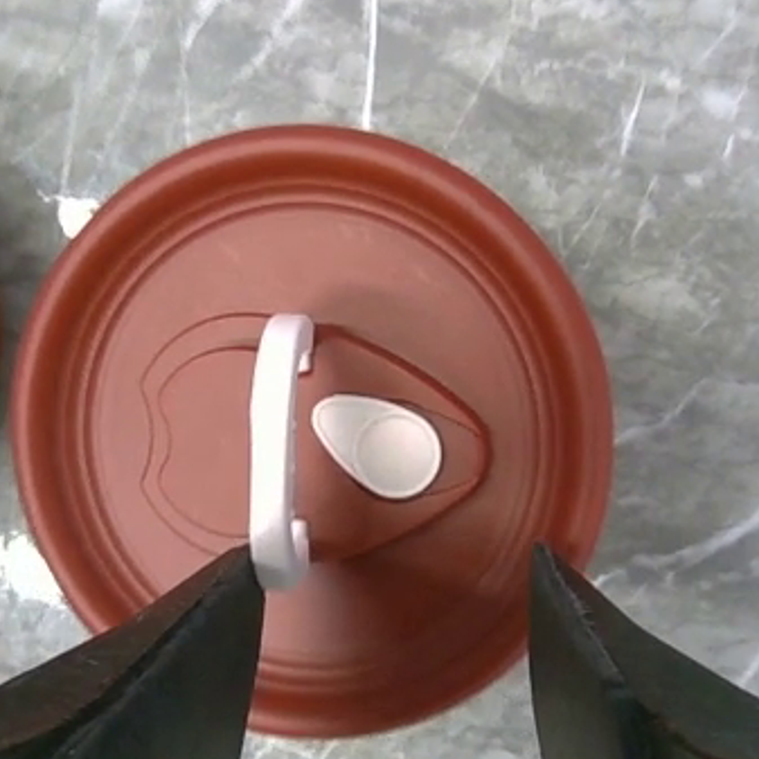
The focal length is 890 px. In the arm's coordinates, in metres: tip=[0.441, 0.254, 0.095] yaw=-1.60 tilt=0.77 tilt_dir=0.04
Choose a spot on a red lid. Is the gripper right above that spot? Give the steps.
Red lid: pixel (447, 316)
Where the gripper would land: (400, 548)
Error right in the image ≈ 0.009 m
Error up in the image ≈ 0.043 m
Image right, in the arm's axes = (cos(yaw), sin(yaw)) = (cos(-1.60), sin(-1.60)) = (-0.029, -1.000)
Image up, in the arm's axes = (-sin(yaw), cos(yaw)) = (1.000, -0.029)
Move = error right × image right + error up × image up = 0.009 × (-0.029, -1.000) + 0.043 × (1.000, -0.029) = (0.043, -0.010) m
New position = tip + move = (0.441, 0.254) + (0.043, -0.010) = (0.484, 0.244) m
Distance to move = √(0.043² + (-0.010)²) = 0.044 m
Lined up (within 0.02 m)? 0.044 ≥ 0.02, so no
